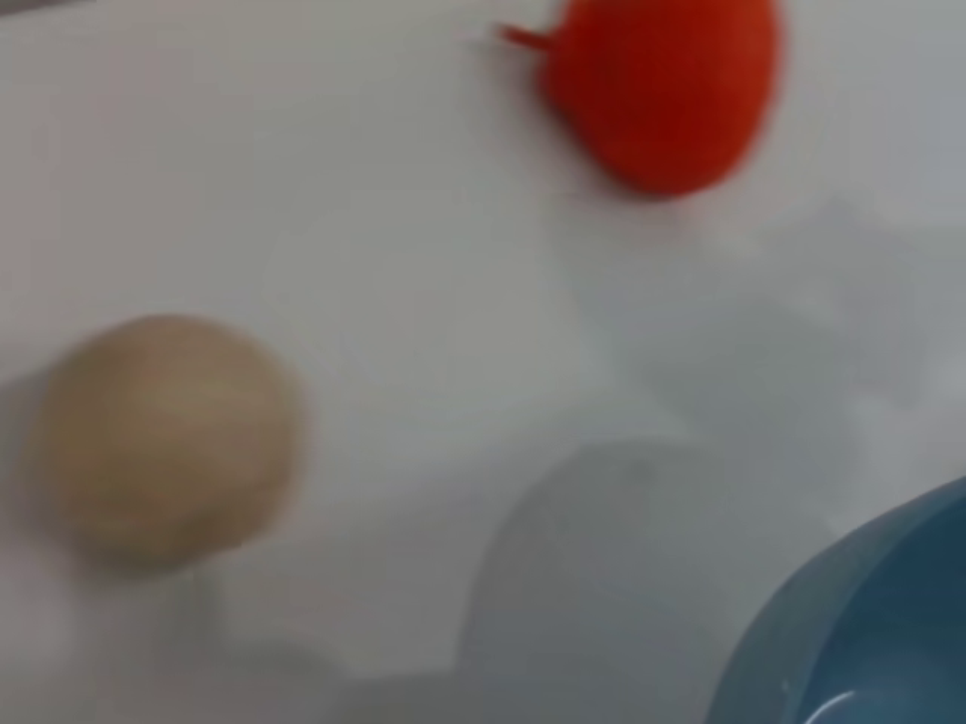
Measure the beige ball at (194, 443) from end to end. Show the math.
Real size ≈ 5.7 cm
Edge pixels: (39, 428), (294, 453)
Apparent size = sqrt((294 - 39)^2 + (453 - 428)^2) = 256 px
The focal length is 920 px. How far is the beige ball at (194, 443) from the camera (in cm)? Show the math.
Distance from the camera = focal length * real size / apparent size = 920 * 5.7 / 256 = 20.5 cm
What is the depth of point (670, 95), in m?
0.308
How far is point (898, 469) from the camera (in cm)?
32.6
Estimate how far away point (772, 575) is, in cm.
29.2
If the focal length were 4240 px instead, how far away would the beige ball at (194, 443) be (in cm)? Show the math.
Distance from the camera = focal length * real size / apparent size = 4240 * 5.7 / 256 = 94.4 cm
